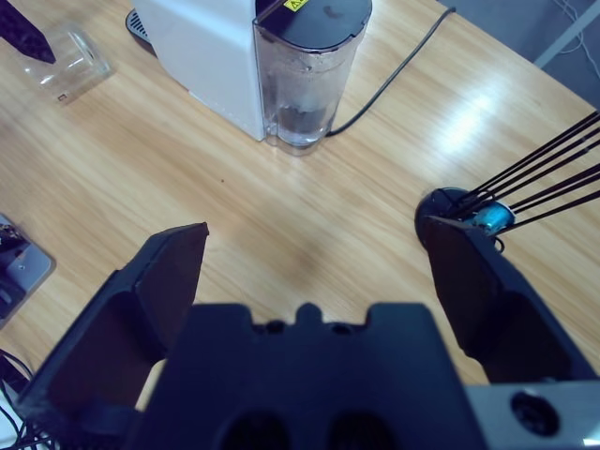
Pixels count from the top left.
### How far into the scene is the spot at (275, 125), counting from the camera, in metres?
0.337

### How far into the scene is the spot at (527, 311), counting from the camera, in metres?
0.067

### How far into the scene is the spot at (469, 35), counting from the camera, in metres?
0.468

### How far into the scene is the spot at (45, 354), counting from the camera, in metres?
0.293

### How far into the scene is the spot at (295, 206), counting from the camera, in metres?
0.363

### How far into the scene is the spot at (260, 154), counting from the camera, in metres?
0.377

